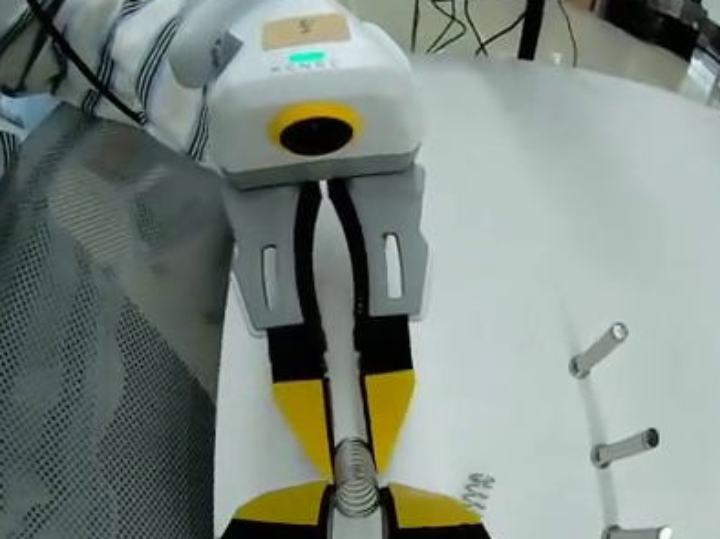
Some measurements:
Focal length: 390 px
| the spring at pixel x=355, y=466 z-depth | 13.2 centimetres |
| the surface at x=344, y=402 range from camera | 22.9 centimetres |
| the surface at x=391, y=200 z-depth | 15.8 centimetres |
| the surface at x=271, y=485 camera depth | 19.9 centimetres |
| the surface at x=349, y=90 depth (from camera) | 9.8 centimetres |
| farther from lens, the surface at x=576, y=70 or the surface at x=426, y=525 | the surface at x=576, y=70 |
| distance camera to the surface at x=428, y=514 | 8.2 centimetres |
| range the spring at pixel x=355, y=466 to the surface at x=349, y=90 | 12.8 centimetres |
